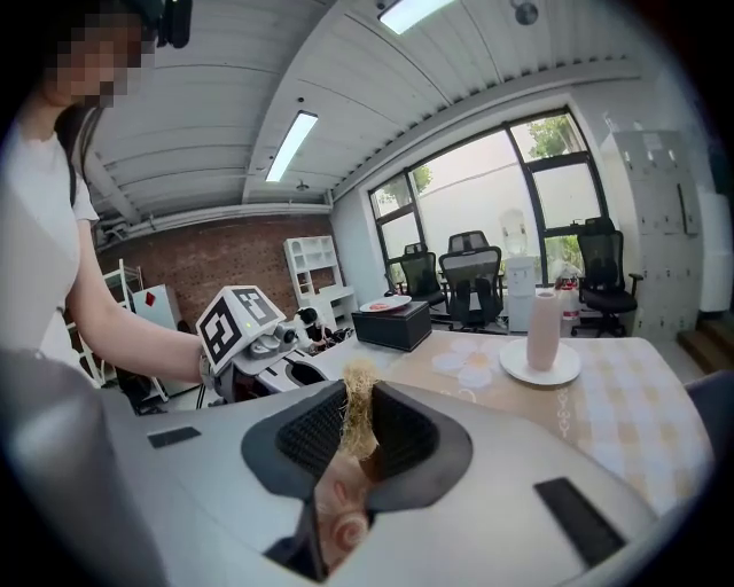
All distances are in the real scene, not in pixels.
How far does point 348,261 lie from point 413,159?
231.1 centimetres

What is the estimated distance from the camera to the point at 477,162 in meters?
1.746

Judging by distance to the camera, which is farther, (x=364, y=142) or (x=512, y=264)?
(x=364, y=142)

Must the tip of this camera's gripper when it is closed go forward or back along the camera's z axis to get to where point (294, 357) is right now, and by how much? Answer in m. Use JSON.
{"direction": "forward", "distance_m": 0.099}

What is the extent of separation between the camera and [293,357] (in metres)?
0.204

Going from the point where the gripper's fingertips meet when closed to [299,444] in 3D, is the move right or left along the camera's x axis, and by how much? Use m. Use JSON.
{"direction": "left", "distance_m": 0.019}

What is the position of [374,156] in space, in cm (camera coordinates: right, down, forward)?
(20.5, -234.6, 241.3)

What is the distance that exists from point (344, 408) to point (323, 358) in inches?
16.18

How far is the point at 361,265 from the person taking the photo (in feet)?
11.338

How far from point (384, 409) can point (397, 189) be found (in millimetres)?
3401

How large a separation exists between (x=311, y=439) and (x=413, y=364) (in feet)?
1.098

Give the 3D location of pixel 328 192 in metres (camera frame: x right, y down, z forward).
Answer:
(-0.716, -2.246, 3.326)

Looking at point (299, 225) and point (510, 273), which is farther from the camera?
point (299, 225)

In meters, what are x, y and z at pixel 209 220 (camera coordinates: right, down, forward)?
(-2.494, -1.252, 2.140)

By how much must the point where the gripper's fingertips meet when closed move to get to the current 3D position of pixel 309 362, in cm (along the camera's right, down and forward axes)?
(-6.3, 3.3, 10.8)

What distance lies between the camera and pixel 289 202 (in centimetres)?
286.6

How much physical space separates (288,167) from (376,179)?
1.514 m

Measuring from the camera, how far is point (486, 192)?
1.816 meters

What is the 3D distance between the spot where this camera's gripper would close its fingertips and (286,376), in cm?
9.6

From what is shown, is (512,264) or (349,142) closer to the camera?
(512,264)

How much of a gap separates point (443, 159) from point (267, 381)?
3163 millimetres

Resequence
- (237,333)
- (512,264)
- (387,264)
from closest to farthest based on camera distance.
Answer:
(237,333), (512,264), (387,264)

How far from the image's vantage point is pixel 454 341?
40.3 cm

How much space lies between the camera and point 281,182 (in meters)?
2.496

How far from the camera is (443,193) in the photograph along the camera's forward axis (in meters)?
2.252

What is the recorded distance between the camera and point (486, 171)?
1.713 meters

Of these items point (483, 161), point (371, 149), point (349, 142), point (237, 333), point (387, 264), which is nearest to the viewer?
point (237, 333)
